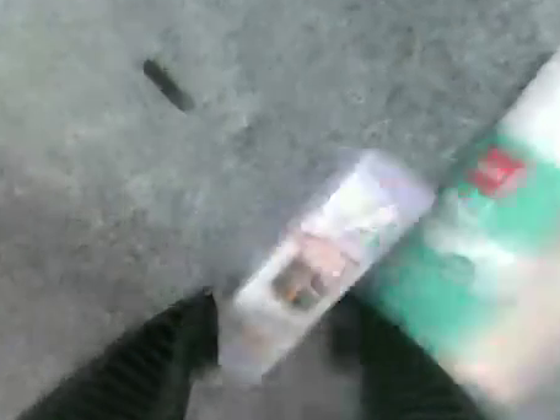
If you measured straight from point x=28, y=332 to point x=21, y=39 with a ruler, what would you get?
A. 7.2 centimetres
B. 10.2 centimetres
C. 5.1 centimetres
A.
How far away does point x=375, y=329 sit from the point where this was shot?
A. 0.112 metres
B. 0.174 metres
A.
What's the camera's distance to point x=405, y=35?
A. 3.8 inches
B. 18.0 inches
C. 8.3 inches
A.
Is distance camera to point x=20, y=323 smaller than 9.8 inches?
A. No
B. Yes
B.
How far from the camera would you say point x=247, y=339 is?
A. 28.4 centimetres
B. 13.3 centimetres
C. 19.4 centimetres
B.
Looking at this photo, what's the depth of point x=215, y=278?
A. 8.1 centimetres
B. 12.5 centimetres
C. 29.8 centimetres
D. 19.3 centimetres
B.
